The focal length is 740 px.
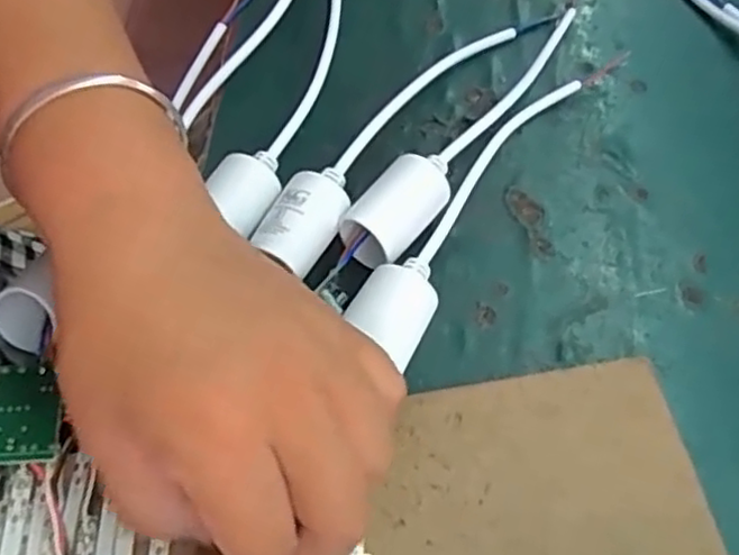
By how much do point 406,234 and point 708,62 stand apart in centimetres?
19.3

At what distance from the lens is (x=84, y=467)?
258 mm

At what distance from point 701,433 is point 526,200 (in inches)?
4.62

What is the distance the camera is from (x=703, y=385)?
286 millimetres

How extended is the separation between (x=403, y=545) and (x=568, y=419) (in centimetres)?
7.6

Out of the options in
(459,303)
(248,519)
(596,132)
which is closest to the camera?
(248,519)

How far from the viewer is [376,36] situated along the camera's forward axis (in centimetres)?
36.5

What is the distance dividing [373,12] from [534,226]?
0.144 metres

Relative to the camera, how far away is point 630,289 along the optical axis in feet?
0.999

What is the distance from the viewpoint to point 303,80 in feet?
1.180

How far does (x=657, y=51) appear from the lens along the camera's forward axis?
36.4 cm

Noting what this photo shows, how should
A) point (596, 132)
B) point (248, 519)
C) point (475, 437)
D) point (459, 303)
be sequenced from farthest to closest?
point (596, 132) → point (459, 303) → point (475, 437) → point (248, 519)

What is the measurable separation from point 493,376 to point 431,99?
13.6cm

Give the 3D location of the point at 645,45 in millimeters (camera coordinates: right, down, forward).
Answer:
(140, -118, 365)

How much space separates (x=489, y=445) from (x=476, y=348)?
40 millimetres

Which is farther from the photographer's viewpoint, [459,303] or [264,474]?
[459,303]

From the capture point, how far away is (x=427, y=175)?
0.977 feet

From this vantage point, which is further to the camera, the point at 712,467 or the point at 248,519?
the point at 712,467

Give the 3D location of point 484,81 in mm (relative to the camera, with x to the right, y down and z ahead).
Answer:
(57, -96, 354)

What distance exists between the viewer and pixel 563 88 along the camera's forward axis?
1.146ft

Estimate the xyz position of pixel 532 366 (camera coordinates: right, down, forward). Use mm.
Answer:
(64, 34, 286)

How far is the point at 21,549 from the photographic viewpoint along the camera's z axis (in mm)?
246

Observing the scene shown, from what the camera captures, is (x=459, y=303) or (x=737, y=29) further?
(x=737, y=29)
